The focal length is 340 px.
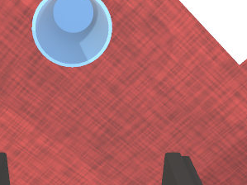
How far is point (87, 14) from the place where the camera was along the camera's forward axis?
0.36 metres

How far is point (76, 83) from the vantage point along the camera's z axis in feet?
1.29

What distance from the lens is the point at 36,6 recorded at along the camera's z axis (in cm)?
35.2

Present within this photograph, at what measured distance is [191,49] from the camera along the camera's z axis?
0.39 metres

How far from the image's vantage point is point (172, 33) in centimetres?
38.4
